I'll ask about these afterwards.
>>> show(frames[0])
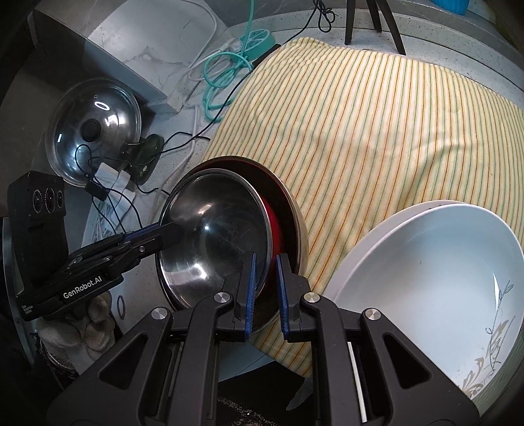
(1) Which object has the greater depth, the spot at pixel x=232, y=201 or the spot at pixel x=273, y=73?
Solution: the spot at pixel x=273, y=73
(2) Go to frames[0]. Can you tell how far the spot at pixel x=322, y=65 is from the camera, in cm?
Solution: 22.8 centimeters
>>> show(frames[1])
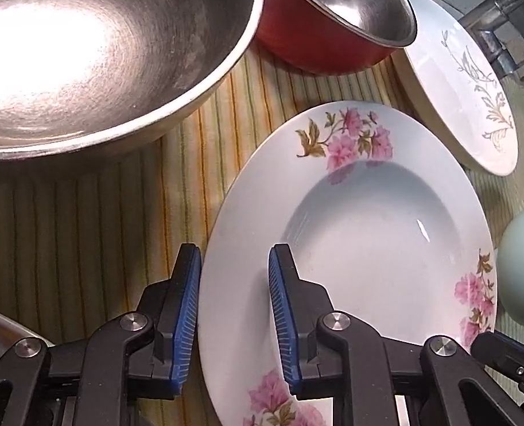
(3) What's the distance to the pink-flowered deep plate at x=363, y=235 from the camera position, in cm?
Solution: 16.2 centimeters
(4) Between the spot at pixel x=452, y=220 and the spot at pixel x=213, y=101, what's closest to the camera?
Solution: the spot at pixel x=213, y=101
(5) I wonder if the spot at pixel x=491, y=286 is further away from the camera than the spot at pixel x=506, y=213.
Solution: no
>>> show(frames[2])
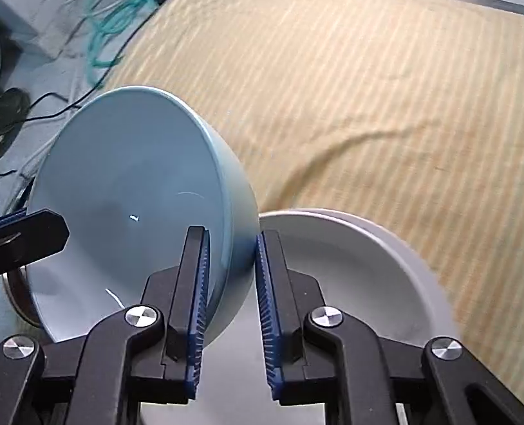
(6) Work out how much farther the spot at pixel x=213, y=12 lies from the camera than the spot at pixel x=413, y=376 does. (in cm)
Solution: 31.7 centimeters
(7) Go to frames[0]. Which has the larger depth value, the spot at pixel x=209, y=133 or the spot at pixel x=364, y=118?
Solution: the spot at pixel x=209, y=133
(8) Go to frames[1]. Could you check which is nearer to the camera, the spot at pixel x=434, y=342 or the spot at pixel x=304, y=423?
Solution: the spot at pixel x=434, y=342
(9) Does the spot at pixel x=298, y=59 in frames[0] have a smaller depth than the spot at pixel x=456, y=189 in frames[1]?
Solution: no
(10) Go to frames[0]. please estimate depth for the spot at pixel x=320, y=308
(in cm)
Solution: 7.0 centimeters
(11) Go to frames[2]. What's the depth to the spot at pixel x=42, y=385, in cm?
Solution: 6.6 centimeters
